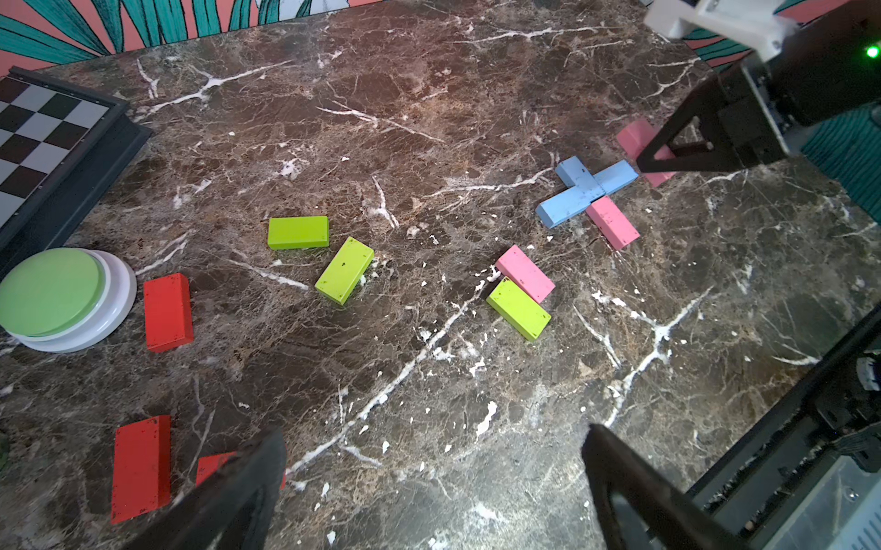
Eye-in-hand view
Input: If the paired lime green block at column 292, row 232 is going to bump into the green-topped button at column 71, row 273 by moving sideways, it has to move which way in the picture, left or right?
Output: left
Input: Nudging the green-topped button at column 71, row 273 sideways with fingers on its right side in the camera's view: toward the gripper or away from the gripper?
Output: away from the gripper
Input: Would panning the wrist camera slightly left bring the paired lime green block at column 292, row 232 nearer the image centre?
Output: yes
